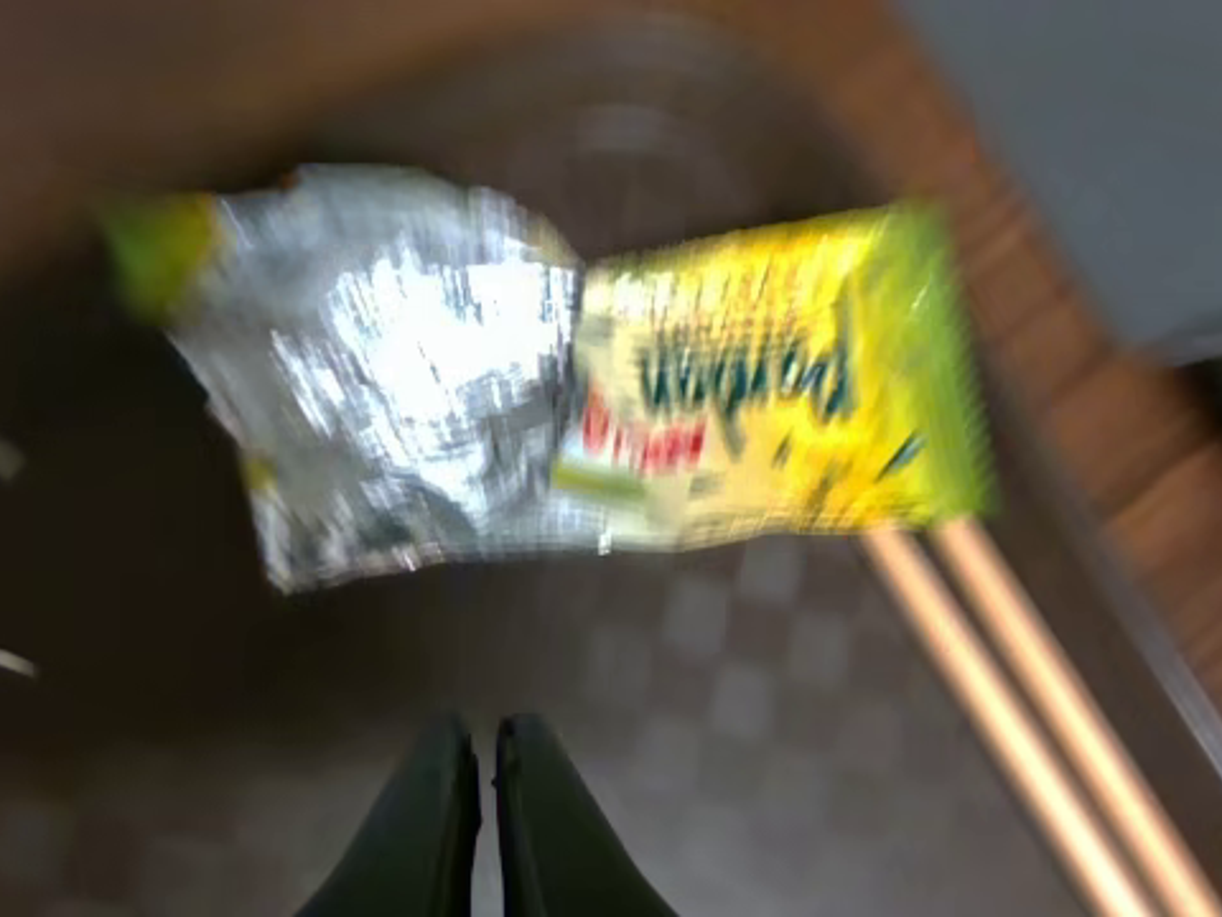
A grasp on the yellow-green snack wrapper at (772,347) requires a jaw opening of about 7 centimetres.
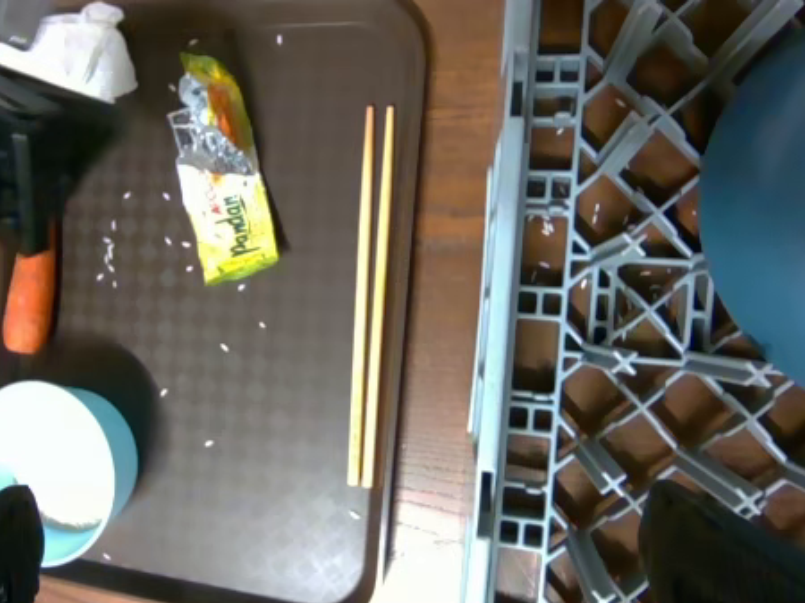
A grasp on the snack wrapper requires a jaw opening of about 5 centimetres.
